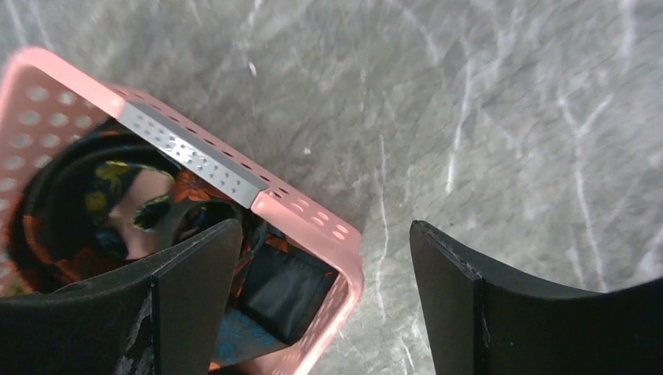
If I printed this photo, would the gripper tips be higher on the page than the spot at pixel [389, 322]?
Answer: Yes.
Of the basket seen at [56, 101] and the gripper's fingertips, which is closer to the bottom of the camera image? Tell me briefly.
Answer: The gripper's fingertips are nearer the bottom of the camera image than the basket seen at [56, 101].
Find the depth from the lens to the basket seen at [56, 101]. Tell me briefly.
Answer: Approximately 0.193 meters.
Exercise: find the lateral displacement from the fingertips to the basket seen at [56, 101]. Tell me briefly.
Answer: Roughly 0.156 meters left.
